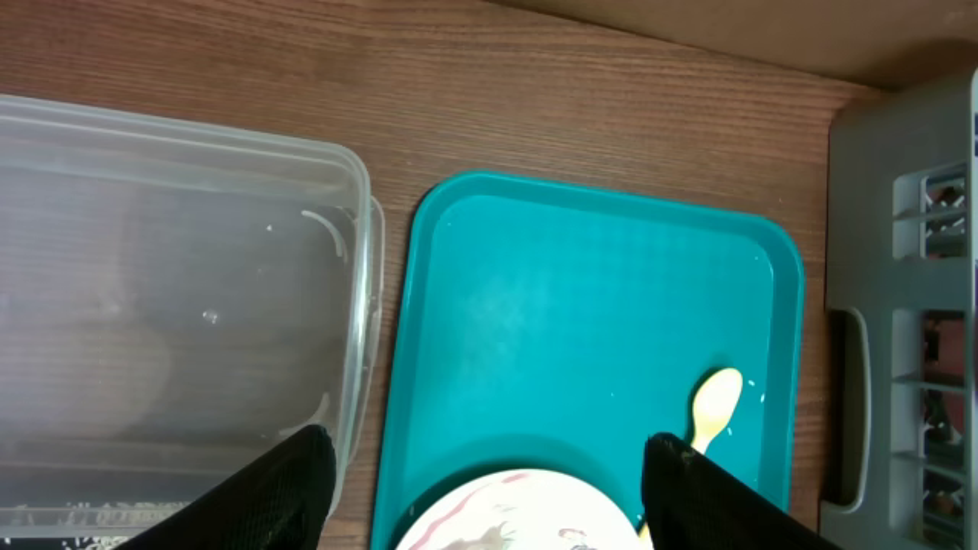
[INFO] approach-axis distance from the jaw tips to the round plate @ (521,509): 157 mm.
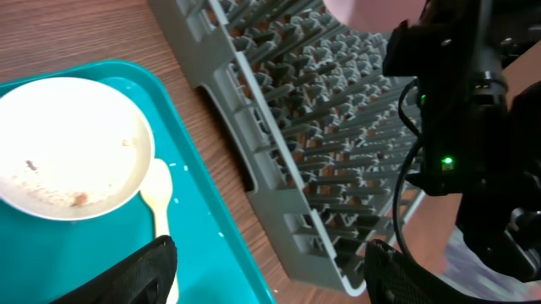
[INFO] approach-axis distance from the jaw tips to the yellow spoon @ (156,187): 179 mm.
